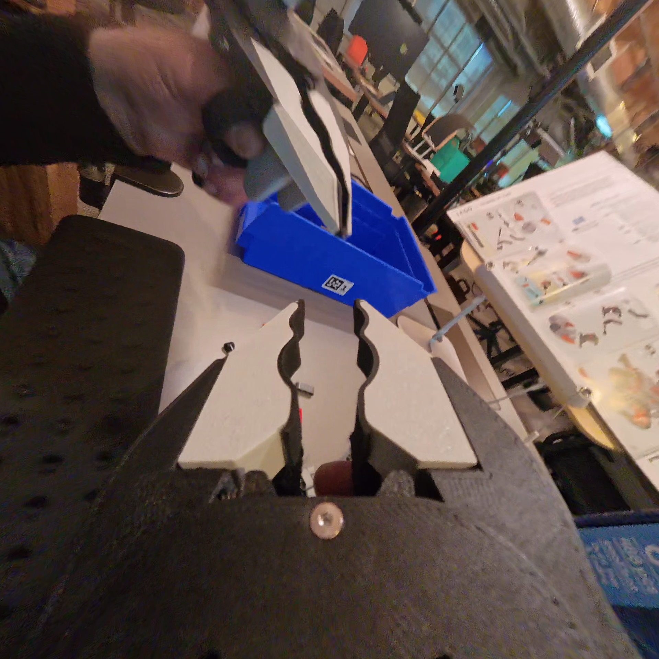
(1) Please tell me the depth of the point at (520,36) as seen from the camera. Measure in cm. Digits only.
Solution: 482.9
(2) How far off is the blue bin @ (321,256) from whoever took this picture in cm? Digits only.
Solution: 36.3
(3) So how far away from us is the point at (174,323) in this picture in cm? Digits only.
Solution: 26.8
(4) Which of these two is further from the camera: the point at (577,482), the point at (610,99)?
Solution: point at (610,99)
(5) Who is nearer to the camera, the point at (155,424) or the point at (137,94)?
Solution: point at (155,424)
